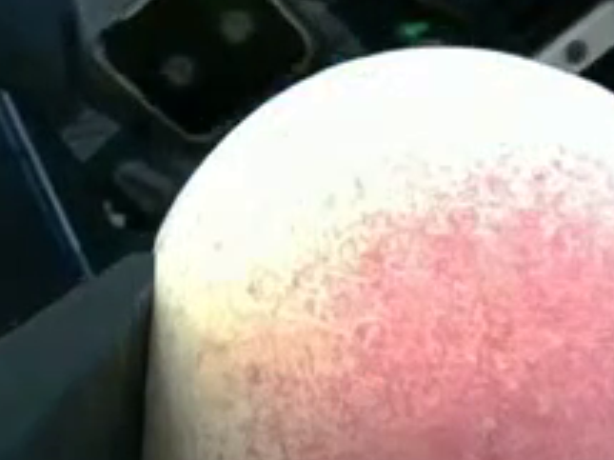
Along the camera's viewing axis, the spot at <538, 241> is 8.4 centimeters out.
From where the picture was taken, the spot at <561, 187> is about 8.6 centimeters away.
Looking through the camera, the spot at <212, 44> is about 22.1 centimeters away.
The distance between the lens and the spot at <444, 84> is 9.2 centimeters.
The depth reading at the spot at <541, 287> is 8.3 centimeters.
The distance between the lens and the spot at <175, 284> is 9.3 centimeters.
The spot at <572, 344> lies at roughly 8.1 centimeters from the camera.
